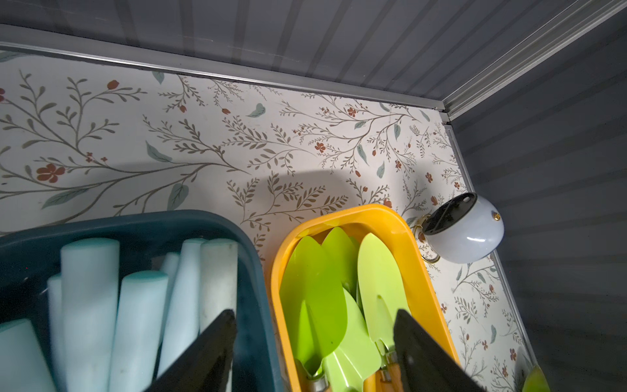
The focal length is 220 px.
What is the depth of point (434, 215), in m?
0.326
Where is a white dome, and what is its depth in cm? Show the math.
Pixel: (471, 234)
Endpoints: (447, 202), (482, 257)
Size in pixels = √((482 - 447)² + (257 - 202)²) = 65 px
Actual size ≈ 8.0 cm
Depth = focal length · actual size / size in pixels = 220 · 8.0 / 65 = 27.1 cm
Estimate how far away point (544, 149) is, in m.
0.393
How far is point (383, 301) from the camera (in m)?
0.221
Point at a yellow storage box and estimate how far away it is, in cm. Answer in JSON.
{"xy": [400, 221], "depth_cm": 23.7}
